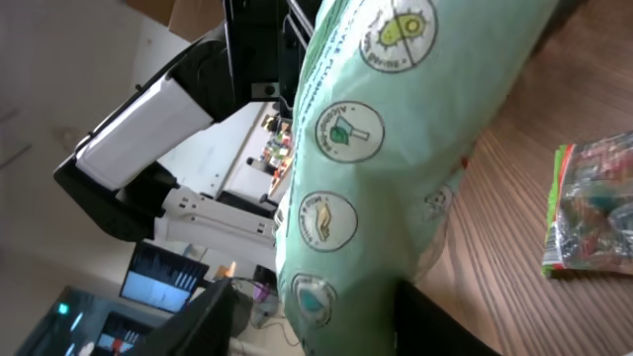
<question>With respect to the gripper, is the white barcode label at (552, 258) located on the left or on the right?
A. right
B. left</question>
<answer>A</answer>
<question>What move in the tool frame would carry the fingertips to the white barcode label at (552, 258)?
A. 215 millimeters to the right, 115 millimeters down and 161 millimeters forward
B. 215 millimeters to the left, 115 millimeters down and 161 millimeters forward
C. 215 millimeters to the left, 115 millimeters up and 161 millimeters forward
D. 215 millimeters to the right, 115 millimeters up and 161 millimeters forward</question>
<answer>A</answer>
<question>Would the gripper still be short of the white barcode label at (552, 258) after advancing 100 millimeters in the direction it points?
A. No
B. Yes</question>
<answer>B</answer>
